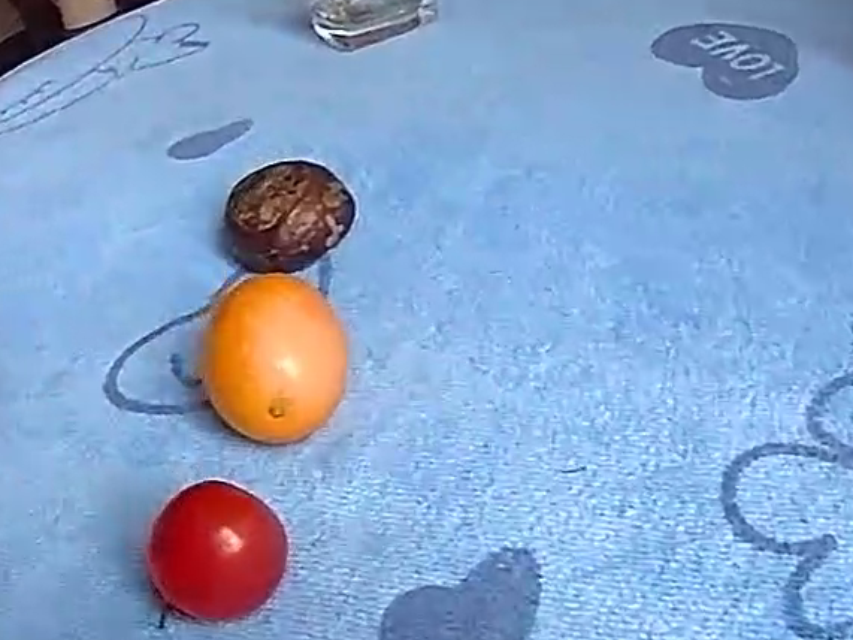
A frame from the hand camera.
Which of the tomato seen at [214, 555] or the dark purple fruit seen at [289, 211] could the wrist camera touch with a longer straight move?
The dark purple fruit
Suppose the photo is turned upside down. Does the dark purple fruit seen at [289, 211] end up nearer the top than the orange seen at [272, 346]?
No
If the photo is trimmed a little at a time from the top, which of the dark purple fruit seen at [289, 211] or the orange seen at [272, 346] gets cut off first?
The dark purple fruit
